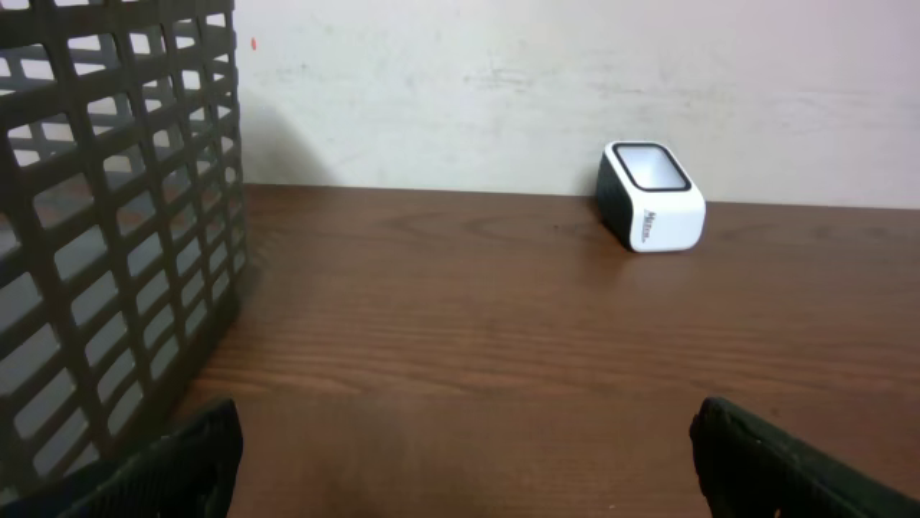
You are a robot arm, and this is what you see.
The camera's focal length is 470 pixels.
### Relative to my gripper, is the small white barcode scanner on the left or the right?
Right.

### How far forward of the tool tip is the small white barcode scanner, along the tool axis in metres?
0.388 m.

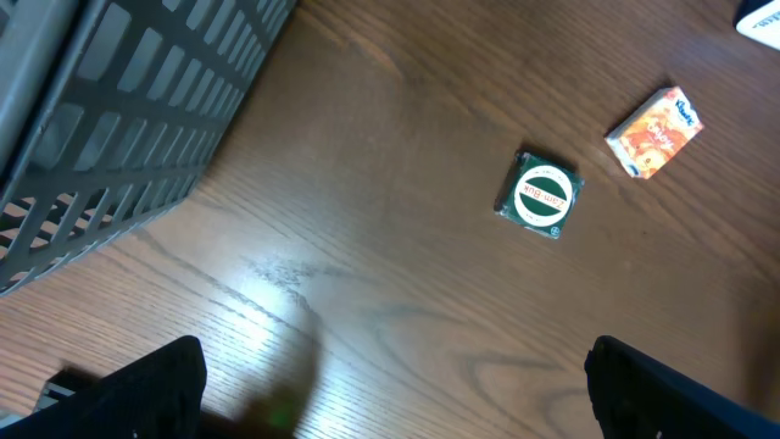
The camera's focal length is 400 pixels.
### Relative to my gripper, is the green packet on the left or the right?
Right.

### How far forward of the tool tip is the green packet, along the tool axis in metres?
0.264 m.

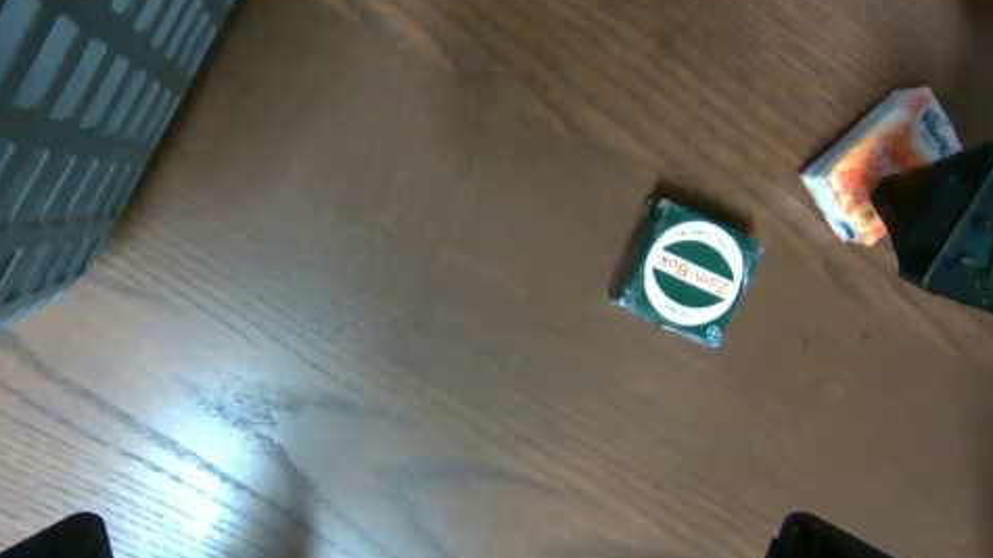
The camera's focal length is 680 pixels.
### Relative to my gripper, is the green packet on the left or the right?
Right.

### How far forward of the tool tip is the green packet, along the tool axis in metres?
0.263 m.

